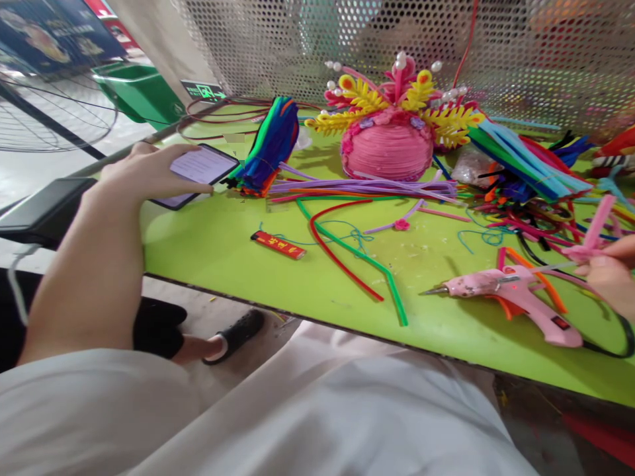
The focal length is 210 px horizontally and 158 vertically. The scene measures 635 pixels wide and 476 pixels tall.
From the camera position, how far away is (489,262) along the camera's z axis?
240 mm

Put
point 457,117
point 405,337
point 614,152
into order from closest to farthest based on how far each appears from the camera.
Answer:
point 405,337, point 457,117, point 614,152

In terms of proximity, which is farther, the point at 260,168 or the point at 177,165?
the point at 177,165

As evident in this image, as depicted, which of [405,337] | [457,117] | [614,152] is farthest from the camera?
[614,152]

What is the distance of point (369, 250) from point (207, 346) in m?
0.805

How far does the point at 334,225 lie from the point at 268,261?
0.369 ft

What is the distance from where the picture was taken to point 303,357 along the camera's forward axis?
0.328 m

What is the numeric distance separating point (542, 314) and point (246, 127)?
27.81 inches

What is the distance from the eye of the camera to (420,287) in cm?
23.2

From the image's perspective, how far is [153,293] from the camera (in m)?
1.254

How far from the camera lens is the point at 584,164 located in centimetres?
34.2

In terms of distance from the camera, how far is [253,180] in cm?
33.5

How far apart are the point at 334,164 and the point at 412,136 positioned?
0.161 metres

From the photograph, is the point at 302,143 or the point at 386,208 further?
the point at 302,143

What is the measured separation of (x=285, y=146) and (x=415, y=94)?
23.7 cm

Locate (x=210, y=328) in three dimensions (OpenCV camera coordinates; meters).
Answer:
(-0.459, 0.531, 1.026)

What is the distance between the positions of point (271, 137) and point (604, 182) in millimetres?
592

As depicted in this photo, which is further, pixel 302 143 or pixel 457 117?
pixel 302 143

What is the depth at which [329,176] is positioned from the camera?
393 millimetres

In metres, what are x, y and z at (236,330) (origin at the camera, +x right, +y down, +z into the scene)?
(-0.323, 0.515, 0.945)

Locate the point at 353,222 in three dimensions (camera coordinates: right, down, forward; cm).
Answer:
(5.7, -3.1, 31.0)

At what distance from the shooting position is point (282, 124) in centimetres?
39.7

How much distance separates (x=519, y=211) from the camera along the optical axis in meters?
0.277
